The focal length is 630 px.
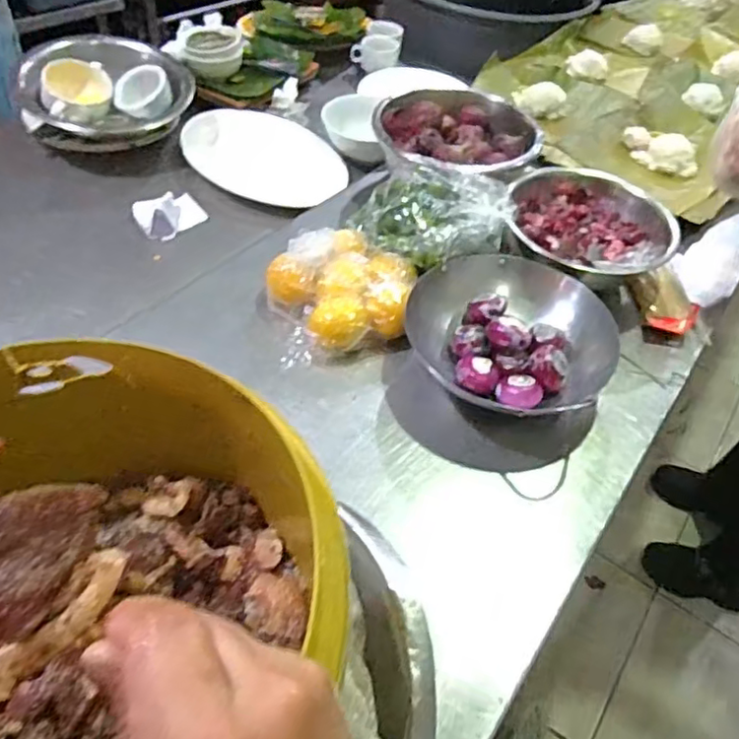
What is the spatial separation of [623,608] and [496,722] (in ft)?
3.628

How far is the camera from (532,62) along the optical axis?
55.86 inches

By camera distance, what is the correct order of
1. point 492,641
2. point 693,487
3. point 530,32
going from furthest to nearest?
point 530,32, point 693,487, point 492,641

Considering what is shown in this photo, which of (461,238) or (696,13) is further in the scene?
(696,13)

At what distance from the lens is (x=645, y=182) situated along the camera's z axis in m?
1.066

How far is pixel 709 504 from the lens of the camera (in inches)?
57.25

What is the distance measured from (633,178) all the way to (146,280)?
848mm

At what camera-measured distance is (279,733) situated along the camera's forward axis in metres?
0.191

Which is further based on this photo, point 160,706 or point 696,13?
point 696,13

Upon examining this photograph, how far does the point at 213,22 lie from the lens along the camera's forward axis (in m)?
1.389

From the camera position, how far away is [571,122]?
1.218 metres

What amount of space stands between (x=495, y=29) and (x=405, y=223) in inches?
49.34

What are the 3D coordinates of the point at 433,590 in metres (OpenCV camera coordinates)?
(0.063, 0.203, 0.603)

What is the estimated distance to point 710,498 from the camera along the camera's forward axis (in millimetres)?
1452

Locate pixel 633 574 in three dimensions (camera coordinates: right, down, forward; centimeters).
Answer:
(65.9, 50.1, 154.1)

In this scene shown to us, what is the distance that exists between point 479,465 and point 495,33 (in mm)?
1523

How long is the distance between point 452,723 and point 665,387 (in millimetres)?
476

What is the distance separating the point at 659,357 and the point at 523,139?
1.442 feet

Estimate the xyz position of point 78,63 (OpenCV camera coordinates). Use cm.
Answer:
(-52.1, -56.0, 114.6)

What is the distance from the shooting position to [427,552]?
2.068ft

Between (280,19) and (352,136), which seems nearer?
(352,136)

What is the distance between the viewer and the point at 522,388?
0.707 meters

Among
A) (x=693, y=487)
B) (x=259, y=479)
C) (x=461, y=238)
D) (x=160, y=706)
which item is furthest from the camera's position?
(x=693, y=487)
